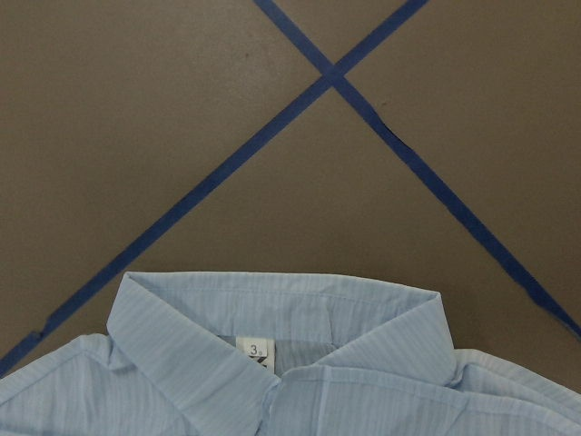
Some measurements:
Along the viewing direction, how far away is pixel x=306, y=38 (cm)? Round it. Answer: 29 centimeters
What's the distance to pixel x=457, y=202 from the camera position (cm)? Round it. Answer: 26 centimeters
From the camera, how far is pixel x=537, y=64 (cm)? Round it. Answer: 27 centimeters
